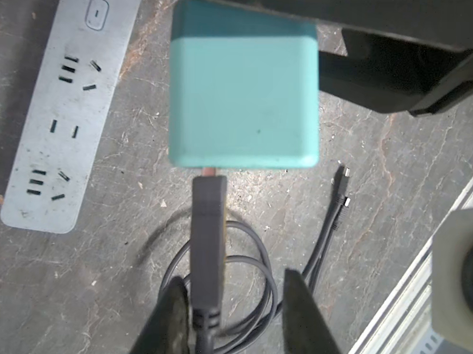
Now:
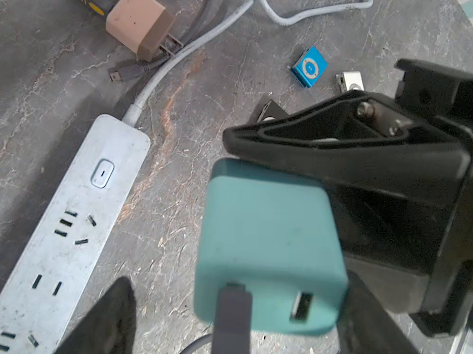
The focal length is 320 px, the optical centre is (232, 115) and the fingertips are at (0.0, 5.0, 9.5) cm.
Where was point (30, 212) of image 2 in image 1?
[32, 61]
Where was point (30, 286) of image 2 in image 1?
[48, 130]
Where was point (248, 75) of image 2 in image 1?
out of view
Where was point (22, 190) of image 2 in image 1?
[19, 39]
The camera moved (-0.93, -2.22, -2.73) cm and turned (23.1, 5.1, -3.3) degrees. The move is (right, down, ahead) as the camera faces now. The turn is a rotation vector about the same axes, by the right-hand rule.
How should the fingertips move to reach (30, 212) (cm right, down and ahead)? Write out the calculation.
In image 1: (32, 61)
Lens distortion: small
With the camera's turn undone = (32, 61) rotated by (-23.1, -5.1, 3.3) degrees = (-12, 179)
Shift in x = -12 − 30 = -42 px
Pixels from centre = -12 − 232 = -244 px
Depth = (focal length × move right − pixels from centre × move ahead) / shift = (320 × (-0.93) − (-244) × (-2.73)) / (-42) = (-297.6 − 666.12) / (-42) = -963.72 / (-42) = 22.9 cm
Right of the camera ≈ -14.5 cm
Down from the camera ≈ 6.5 cm
Offset = (right, down, depth) − fingertips = (-14.5, 6.5, 22.9) − (0.0, 5.0, 9.5) = (-14.5, 1.5, 13.4) cm
Would the fingertips close on that exact spot? no
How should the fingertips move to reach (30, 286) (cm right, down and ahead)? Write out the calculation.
In image 1: (48, 130)
Lens distortion: small
With the camera's turn undone = (48, 130) rotated by (-23.1, -5.1, 3.3) degrees = (-20, 261)
Shift in x = -20 − 30 = -50 px
Pixels from centre = -20 − 232 = -252 px
Depth = (focal length × move right − pixels from centre × move ahead) / shift = (320 × (-0.93) − (-252) × (-2.73)) / (-50) = (-297.6 − 687.96) / (-50) = -985.56 / (-50) = 19.7 cm
Right of the camera ≈ -12.5 cm
Down from the camera ≈ 9.9 cm
Offset = (right, down, depth) − fingertips = (-12.5, 9.9, 19.7) − (0.0, 5.0, 9.5) = (-12.5, 4.9, 10.2) cm
Would the fingertips close on that exact spot? no
